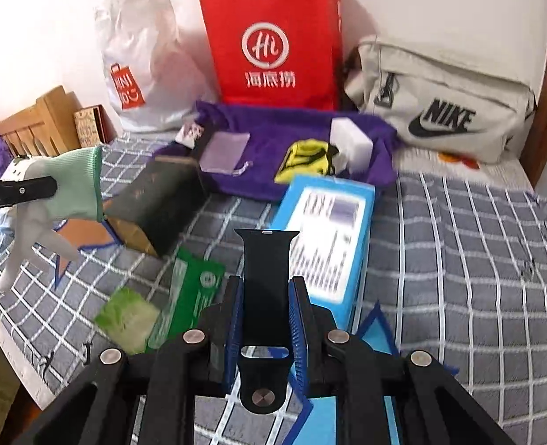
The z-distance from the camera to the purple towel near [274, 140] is 0.449 metres.
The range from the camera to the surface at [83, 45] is 0.577 metres.
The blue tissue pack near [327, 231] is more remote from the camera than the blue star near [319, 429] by 0.068 metres.
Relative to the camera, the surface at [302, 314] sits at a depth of 0.088 metres.
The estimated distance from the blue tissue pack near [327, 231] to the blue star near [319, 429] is 0.170 metres.
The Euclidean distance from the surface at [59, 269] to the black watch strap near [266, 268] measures 0.357 metres.
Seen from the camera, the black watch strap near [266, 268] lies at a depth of 0.120 metres.
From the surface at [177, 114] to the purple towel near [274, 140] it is 0.212 metres.
